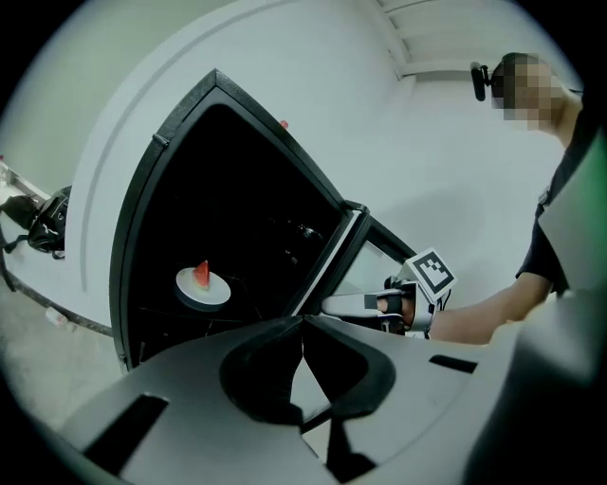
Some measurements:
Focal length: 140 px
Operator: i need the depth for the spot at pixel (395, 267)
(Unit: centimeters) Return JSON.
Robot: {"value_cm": 38.8}
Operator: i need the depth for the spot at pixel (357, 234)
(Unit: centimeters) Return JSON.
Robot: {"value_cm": 31.6}
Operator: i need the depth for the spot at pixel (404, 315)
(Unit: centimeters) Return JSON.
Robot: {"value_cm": 13.6}
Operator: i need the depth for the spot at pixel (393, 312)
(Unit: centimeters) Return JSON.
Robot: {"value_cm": 14.2}
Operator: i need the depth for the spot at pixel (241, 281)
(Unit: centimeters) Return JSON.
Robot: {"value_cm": 55.9}
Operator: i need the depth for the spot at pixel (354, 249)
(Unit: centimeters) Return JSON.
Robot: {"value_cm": 32.3}
